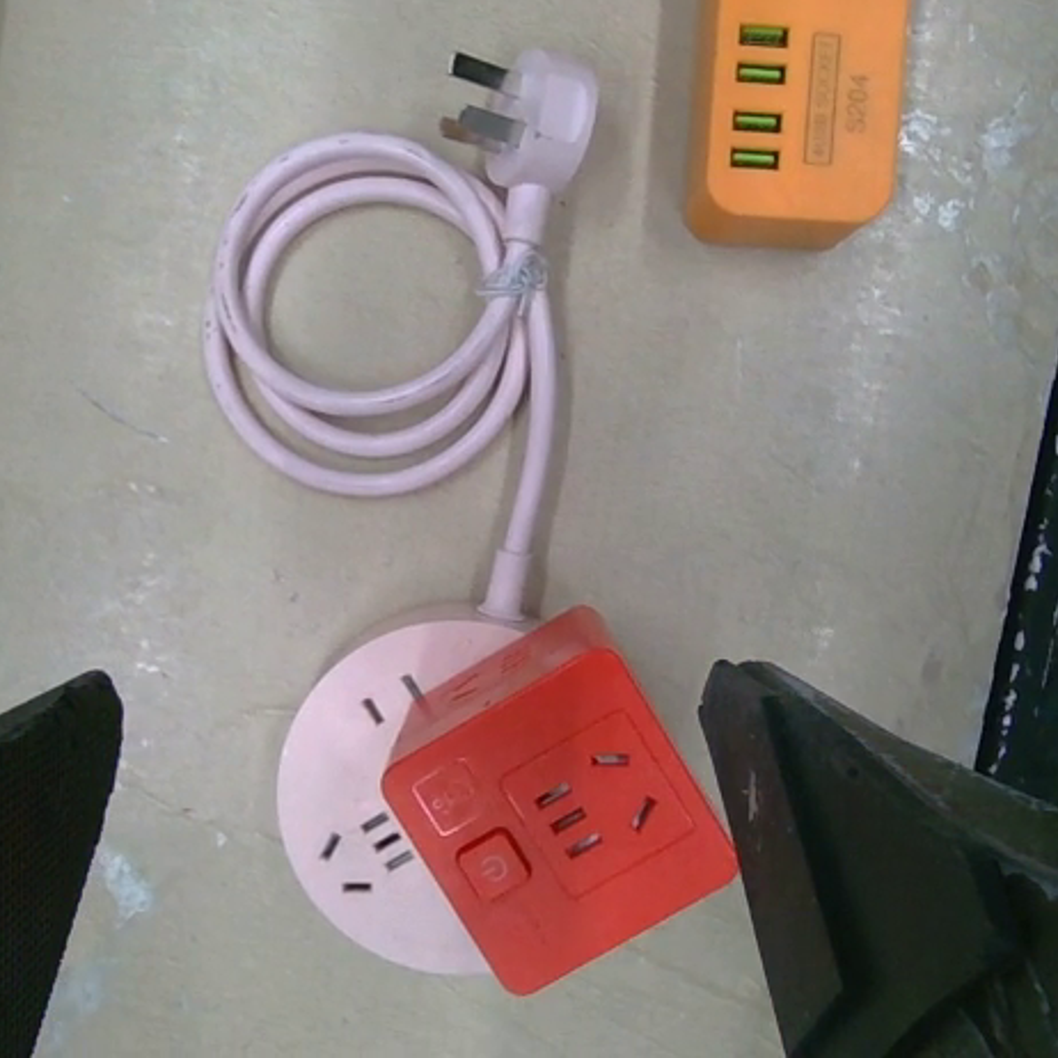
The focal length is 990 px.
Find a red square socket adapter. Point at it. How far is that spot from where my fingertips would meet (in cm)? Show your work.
Where the fingertips would meet: pixel (429, 679), depth: about 14.8 cm
Red square socket adapter: pixel (543, 795), depth: about 20.9 cm
Forward = object depth - fingertip depth = 20.9 - 14.8 = 6.1 cm
Right of the fingertips: about 2.1 cm
Down from the fingertips: about 3.5 cm
Distance = sqrt(forward^2 + right^2 + down^2) = sqrt(6.1^2 + 2.1^2 + 3.5^2) = 7.3 cm
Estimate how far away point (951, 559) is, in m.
0.289
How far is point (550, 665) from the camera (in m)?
0.213
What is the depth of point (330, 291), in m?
0.291
